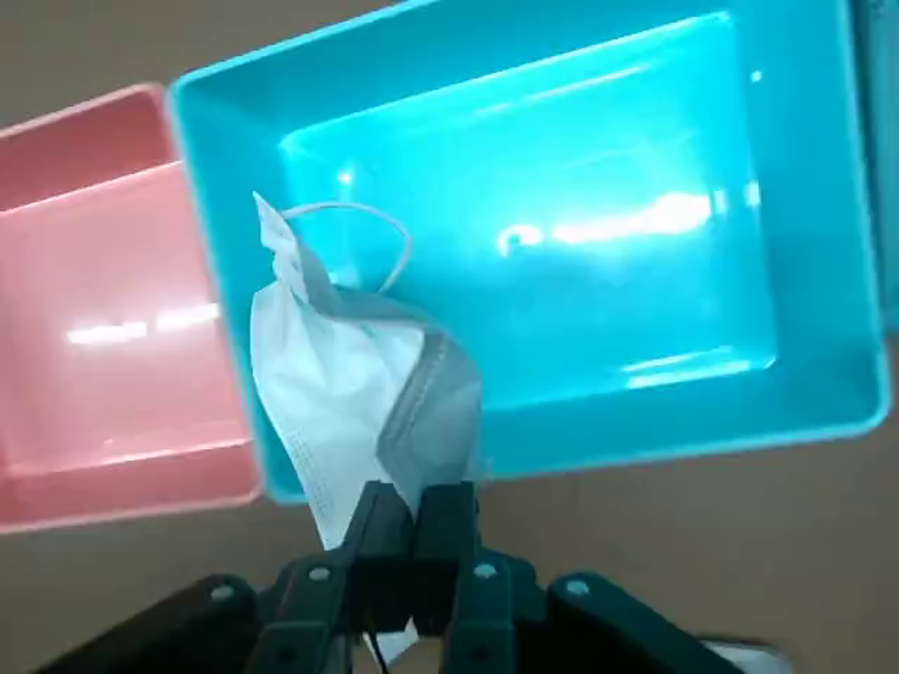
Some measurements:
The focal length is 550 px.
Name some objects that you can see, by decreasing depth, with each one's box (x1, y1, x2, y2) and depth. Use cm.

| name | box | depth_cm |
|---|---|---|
| pink plastic bin | [0, 86, 260, 531] | 44.4 |
| blue plastic bin | [173, 0, 889, 501] | 34.9 |

